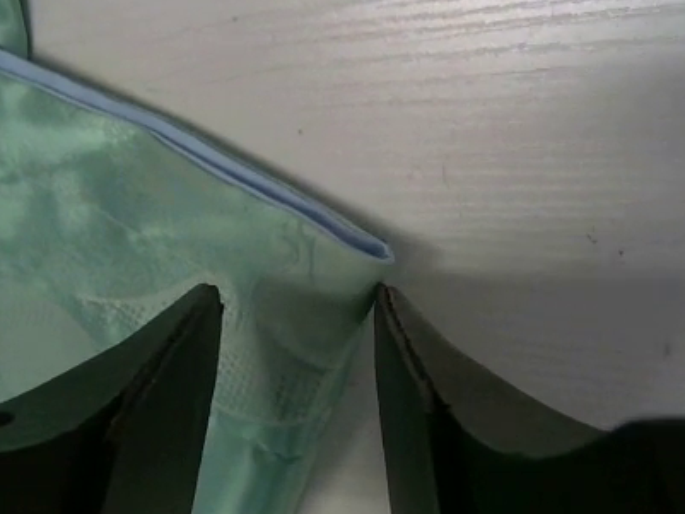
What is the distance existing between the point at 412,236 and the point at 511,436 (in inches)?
3.68

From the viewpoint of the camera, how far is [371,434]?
0.183 meters

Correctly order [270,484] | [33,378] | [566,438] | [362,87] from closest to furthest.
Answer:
[566,438] < [362,87] < [270,484] < [33,378]

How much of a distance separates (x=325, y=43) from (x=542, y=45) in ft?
0.164

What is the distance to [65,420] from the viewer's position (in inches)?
2.97

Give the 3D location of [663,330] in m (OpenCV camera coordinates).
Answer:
(0.069, 0.016, 0.145)

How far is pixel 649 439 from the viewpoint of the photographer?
0.112 ft

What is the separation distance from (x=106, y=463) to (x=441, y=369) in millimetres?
48

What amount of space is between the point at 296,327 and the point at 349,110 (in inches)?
2.24

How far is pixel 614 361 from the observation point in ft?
0.496

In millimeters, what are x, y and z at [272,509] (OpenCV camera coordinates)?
(-20, 72, 193)

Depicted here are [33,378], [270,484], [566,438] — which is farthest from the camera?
[33,378]

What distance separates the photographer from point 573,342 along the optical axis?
154 mm

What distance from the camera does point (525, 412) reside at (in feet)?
0.269

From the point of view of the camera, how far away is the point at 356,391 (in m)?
0.181

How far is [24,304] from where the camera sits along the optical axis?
0.713 feet

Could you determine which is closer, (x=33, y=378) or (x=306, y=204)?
(x=306, y=204)

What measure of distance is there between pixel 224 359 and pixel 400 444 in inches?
3.72

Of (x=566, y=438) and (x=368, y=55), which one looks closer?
(x=566, y=438)

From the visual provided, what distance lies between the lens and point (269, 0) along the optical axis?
0.527 feet

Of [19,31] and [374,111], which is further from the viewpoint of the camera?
[19,31]

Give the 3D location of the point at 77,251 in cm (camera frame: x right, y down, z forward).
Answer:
(-8.1, -0.2, 20.1)
